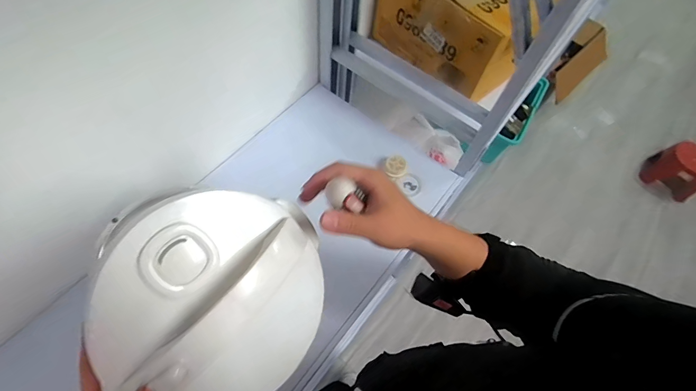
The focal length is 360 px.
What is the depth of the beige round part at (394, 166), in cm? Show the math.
Edge pixels: (384, 166), (407, 166)
Physical span ≈ 4.9 cm
Apparent span = 407 - 384 = 23 px
Distance = focal length · physical span / apparent span = 360 · 4.9 / 23 = 76.7 cm
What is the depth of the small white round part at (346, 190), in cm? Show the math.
Edge pixels: (324, 194), (365, 194)
Physical span ≈ 4.2 cm
Apparent span = 365 - 324 = 41 px
Distance = focal length · physical span / apparent span = 360 · 4.2 / 41 = 36.9 cm
